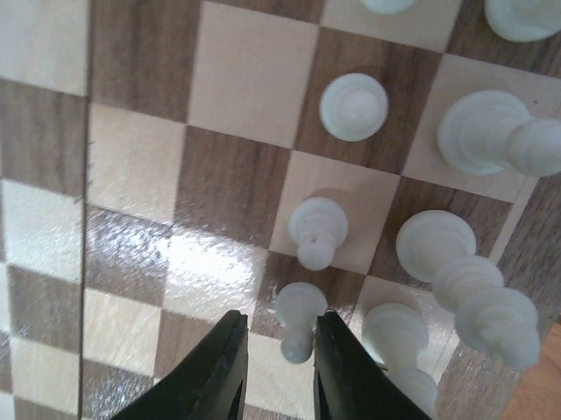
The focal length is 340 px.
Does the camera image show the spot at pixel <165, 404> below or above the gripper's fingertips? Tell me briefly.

In the camera image, the spot at pixel <165, 404> is below the gripper's fingertips.

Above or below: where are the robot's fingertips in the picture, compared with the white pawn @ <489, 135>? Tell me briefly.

In the picture, the robot's fingertips are below the white pawn @ <489, 135>.

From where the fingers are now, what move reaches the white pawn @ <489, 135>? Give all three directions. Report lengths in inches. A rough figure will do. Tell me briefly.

Approximately 2 in to the right, 2 in up and 0 in back.

